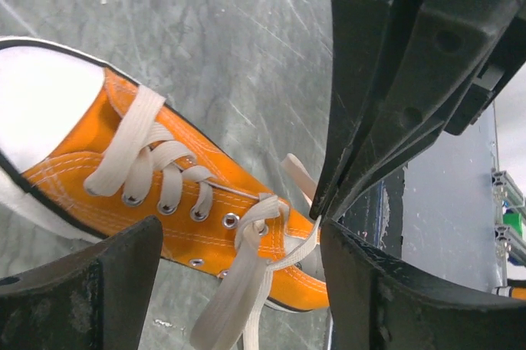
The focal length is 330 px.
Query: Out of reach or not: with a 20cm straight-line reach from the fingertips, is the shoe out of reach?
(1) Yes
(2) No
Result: 2
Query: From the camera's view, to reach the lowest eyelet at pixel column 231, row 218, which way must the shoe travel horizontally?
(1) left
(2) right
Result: 2
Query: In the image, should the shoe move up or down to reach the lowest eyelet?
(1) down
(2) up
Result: 1
